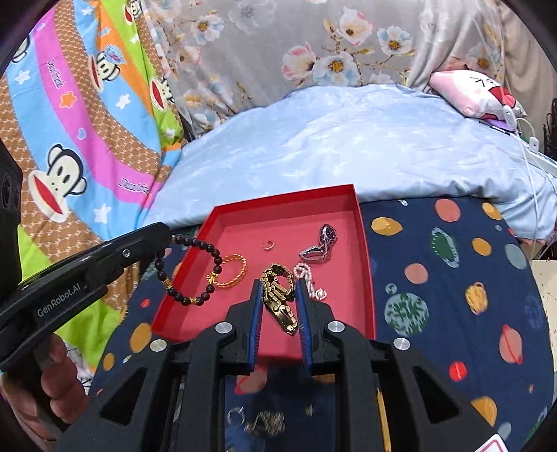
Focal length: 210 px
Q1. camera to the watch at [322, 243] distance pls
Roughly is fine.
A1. Approximately 11in.

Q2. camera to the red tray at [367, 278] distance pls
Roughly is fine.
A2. Approximately 8in.

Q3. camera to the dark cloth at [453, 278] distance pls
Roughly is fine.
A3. Approximately 8in.

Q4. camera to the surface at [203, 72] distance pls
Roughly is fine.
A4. Approximately 32in.

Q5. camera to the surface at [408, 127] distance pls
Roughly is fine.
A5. Approximately 18in.

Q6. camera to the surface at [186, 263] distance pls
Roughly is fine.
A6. Approximately 11in.

